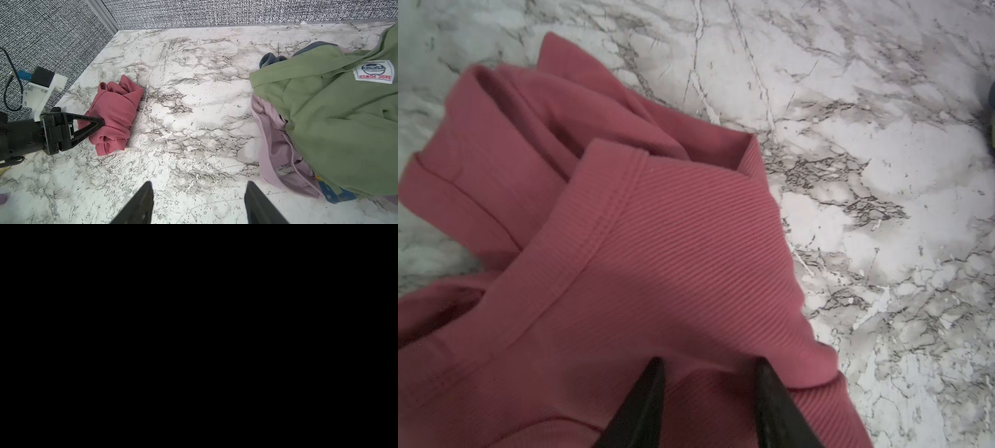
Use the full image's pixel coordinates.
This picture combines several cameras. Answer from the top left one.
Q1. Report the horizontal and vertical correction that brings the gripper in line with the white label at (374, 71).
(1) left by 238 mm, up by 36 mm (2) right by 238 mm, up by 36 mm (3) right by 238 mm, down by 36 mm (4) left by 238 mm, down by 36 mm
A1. 2

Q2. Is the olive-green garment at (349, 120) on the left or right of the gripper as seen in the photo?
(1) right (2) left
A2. 1

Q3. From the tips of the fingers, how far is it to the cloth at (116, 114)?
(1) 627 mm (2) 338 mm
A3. 2

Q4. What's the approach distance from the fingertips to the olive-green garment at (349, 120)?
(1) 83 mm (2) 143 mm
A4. 1

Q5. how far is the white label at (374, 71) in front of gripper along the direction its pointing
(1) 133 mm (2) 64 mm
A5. 1

